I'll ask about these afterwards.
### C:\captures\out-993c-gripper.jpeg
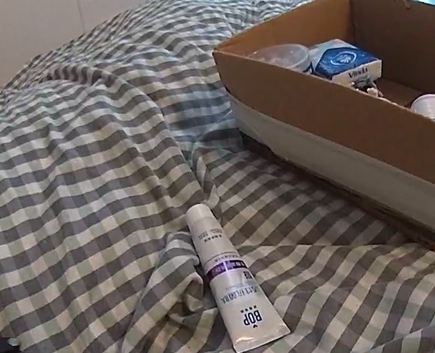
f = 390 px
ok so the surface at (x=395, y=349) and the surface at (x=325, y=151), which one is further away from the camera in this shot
the surface at (x=325, y=151)
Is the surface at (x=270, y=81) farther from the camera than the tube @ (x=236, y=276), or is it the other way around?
the surface at (x=270, y=81)
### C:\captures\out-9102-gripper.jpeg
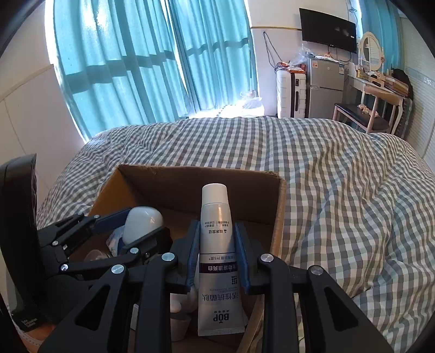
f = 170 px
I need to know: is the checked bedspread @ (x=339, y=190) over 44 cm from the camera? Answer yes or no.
no
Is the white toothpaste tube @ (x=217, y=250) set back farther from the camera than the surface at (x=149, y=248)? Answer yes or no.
no
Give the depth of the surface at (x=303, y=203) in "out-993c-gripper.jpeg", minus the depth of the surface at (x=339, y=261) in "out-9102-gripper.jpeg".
14.5 cm
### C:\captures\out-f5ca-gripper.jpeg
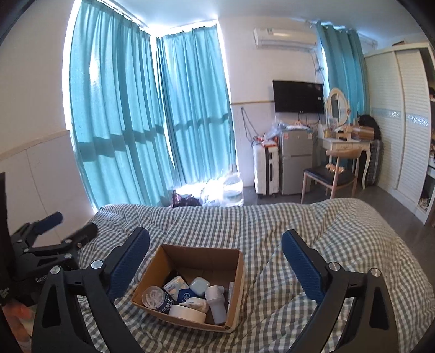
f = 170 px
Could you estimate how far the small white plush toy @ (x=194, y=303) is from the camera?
29.7 cm
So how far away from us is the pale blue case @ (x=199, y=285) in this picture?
37.4 cm
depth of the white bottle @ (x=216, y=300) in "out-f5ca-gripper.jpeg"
31.6 cm
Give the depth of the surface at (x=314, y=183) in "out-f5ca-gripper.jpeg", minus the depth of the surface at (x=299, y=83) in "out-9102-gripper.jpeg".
88.3 cm
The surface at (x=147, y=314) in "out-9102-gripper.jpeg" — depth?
3.9 cm
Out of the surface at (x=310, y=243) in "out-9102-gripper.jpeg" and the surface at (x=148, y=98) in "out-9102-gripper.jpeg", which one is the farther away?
the surface at (x=148, y=98) in "out-9102-gripper.jpeg"
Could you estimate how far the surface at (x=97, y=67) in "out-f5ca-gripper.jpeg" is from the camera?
89.9 cm
